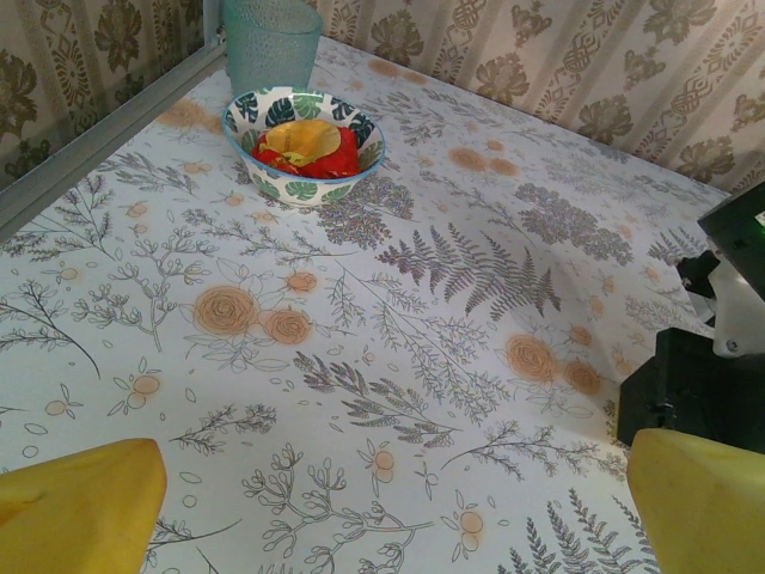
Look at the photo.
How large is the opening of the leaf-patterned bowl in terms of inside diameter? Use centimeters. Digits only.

11.4

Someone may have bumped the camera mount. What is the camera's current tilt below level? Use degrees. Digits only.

48

